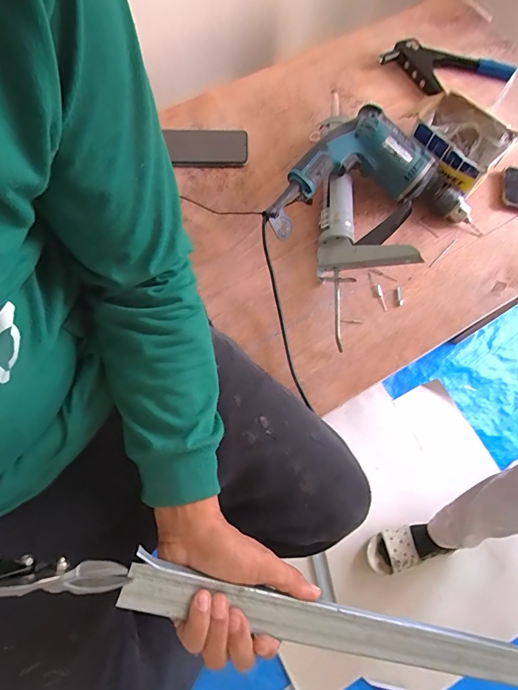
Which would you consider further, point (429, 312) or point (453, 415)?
point (453, 415)

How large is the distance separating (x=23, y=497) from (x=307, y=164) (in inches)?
20.71

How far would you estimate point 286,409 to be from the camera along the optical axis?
450 mm

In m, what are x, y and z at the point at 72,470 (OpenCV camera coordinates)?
(-0.185, 0.125, 0.391)

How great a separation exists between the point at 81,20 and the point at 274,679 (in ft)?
4.281

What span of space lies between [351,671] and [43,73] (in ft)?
4.221

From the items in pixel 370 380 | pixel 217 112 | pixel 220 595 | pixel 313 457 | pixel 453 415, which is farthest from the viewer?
pixel 453 415

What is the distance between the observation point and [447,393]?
1.206 meters

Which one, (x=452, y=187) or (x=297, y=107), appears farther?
(x=297, y=107)

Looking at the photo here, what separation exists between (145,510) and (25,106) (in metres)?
0.339

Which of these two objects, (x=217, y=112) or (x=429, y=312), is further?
(x=217, y=112)

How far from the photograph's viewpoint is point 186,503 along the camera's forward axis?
0.359 m

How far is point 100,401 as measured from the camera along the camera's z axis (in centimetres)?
39.2

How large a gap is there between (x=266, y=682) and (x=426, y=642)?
2.795 ft

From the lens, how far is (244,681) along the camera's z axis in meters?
1.008

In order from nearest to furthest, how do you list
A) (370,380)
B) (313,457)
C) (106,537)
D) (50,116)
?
(50,116) < (106,537) < (313,457) < (370,380)

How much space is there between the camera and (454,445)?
117.2 centimetres

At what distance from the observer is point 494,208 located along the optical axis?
62.9 centimetres

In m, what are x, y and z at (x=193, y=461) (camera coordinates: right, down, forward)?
(-0.060, 0.107, 0.359)

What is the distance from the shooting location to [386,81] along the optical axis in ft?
2.249

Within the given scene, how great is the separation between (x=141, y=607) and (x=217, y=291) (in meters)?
0.402

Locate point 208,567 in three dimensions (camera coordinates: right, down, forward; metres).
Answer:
(-0.044, 0.194, 0.342)

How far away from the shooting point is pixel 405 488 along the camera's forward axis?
1130 mm
